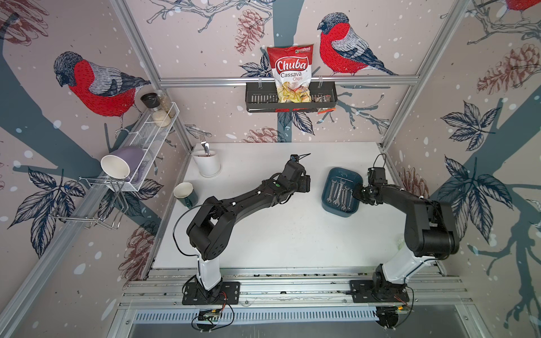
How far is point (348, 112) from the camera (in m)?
1.14
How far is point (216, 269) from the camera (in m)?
0.61
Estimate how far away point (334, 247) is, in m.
0.86
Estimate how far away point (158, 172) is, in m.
0.98
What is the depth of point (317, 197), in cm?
102.1
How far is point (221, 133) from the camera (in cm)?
123.1
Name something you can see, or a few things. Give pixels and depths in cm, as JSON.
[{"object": "dark lid spice jar", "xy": [152, 102], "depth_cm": 79.3}, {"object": "metal fork", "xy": [202, 140], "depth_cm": 108.3}, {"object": "white utensil holder", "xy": [209, 165], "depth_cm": 102.4}, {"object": "cream round jar", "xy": [159, 115], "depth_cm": 84.9}, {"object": "green ceramic mug", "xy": [184, 191], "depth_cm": 93.5}]
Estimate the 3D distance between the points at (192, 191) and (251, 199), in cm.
46.5
